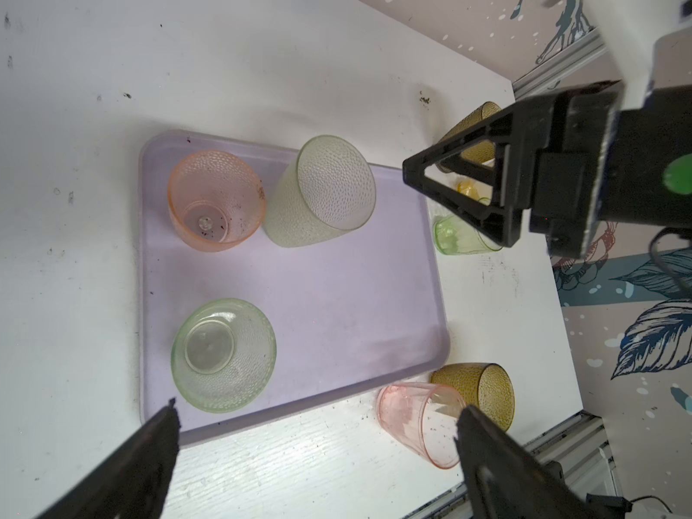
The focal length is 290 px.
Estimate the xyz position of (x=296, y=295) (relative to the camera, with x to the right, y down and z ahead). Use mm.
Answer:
(-58, 37, 326)

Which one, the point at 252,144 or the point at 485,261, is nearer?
the point at 252,144

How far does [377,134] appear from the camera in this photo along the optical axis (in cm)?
45.0

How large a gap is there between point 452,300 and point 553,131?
36.1 centimetres

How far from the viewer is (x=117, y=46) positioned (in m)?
0.26

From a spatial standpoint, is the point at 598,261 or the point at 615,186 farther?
the point at 598,261

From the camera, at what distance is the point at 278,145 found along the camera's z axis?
1.142 feet

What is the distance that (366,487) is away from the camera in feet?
1.11

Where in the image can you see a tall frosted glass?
(319, 193)

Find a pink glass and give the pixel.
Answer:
(213,206)

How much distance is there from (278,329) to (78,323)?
0.17 meters

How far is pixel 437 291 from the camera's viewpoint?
450mm

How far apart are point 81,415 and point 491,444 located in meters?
0.28

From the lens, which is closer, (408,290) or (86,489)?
(86,489)

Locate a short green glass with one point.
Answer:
(224,355)

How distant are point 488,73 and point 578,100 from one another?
27.30 inches

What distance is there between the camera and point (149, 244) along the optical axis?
0.25 m

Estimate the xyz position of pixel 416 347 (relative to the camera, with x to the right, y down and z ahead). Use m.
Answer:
(0.094, 0.112, 0.414)

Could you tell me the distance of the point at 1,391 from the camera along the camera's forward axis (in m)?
0.18

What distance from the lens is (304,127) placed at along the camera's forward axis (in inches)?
14.77
